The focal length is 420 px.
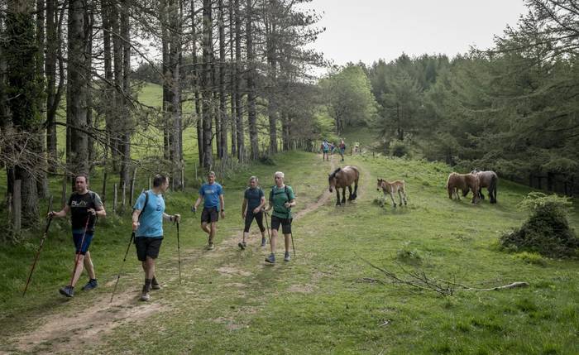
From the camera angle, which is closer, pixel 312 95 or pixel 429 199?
pixel 429 199

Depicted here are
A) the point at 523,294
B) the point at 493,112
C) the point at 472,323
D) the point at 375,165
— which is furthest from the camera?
the point at 375,165

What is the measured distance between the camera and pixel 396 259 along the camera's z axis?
33.6 ft

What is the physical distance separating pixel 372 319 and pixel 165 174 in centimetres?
720

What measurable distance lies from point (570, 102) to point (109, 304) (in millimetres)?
26908

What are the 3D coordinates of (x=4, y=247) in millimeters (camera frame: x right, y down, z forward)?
(-6523, 1591, 9641)

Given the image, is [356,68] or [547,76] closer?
[547,76]

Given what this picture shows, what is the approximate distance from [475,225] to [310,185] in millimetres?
10129

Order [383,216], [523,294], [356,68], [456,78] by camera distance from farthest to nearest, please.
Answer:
[356,68]
[456,78]
[383,216]
[523,294]

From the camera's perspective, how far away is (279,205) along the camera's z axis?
1006cm

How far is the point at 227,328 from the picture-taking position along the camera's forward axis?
6.24 metres

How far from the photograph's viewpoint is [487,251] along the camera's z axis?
11570 millimetres

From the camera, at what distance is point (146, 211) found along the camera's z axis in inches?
296

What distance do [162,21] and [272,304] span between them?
8.27 metres

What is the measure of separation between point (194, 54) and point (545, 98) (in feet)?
73.8

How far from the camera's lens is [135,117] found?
1214cm

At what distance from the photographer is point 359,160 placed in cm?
3909

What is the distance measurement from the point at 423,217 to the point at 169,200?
10.2 metres

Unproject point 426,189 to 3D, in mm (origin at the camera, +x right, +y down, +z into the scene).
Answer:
(8370, 708, 25750)

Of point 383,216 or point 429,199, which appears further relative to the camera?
point 429,199

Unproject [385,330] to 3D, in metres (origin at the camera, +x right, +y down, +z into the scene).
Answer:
(1.38, 2.21, 6.07)

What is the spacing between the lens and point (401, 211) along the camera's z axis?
59.3 feet

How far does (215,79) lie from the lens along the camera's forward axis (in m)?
26.3
